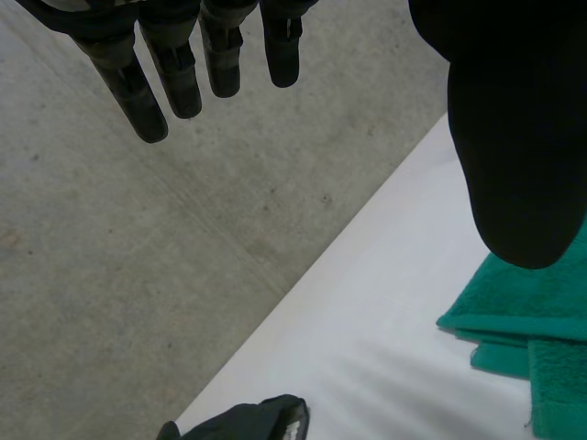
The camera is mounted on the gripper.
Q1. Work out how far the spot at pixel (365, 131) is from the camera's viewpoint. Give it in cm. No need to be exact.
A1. 84 centimetres

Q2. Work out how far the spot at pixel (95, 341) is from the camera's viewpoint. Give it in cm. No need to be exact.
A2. 60 centimetres

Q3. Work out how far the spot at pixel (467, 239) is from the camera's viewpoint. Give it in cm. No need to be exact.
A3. 39 centimetres

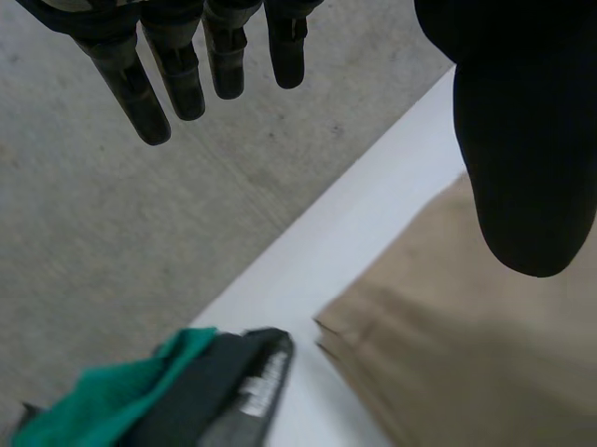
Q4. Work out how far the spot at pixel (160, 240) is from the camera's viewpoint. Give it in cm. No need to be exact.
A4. 63 centimetres

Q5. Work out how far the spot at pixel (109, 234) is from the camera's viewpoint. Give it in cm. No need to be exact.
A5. 61 centimetres

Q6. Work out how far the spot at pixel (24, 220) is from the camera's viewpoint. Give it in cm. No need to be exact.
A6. 56 centimetres

